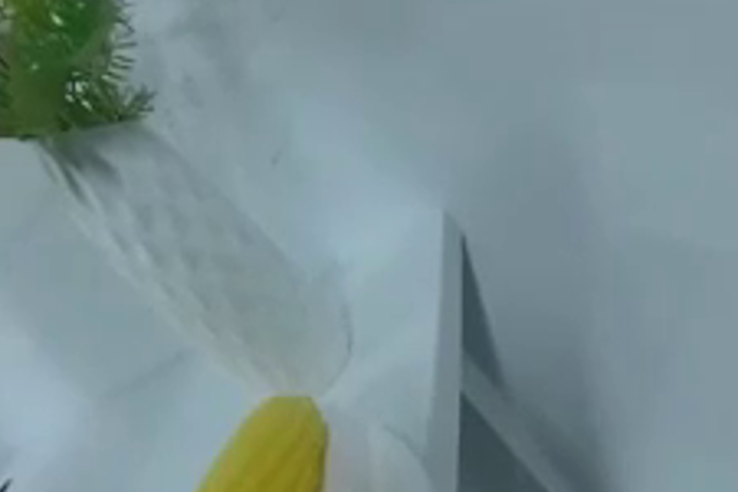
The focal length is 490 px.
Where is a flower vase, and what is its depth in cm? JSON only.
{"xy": [182, 241], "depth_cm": 23.7}
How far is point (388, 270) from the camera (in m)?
0.340
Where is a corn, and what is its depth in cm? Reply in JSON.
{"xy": [260, 480], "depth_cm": 19.5}
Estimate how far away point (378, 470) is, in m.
0.207
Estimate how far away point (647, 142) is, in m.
0.294
